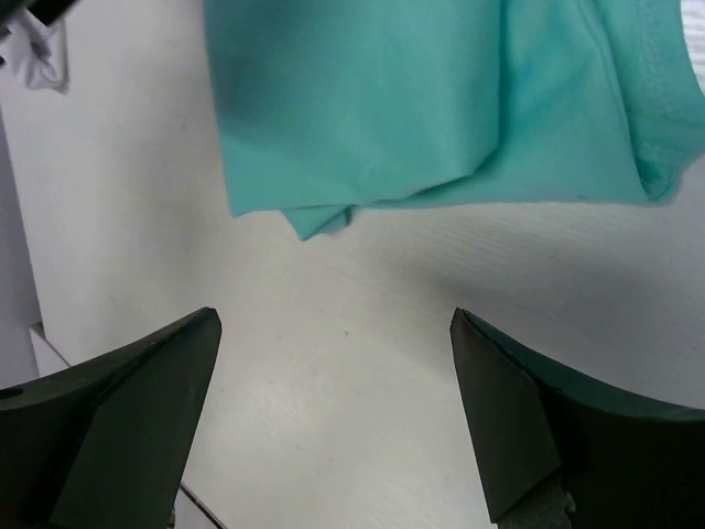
(1) Which is closer to where the photo was taken from, point [469, 33] or point [269, 313]?
Solution: Point [469, 33]
(2) whether point [74, 35] is farther from the viewer than point [370, 357]
Solution: Yep
(3) does point [638, 164] sit closer to the lens than point [438, 311] does
Solution: Yep
(4) Let me know the depth of point [670, 306]. Roughly is fine.
Solution: 0.18 m
(5) Point [638, 164] is how far from point [438, 311]? Roughly is fine.
Solution: 0.12 m
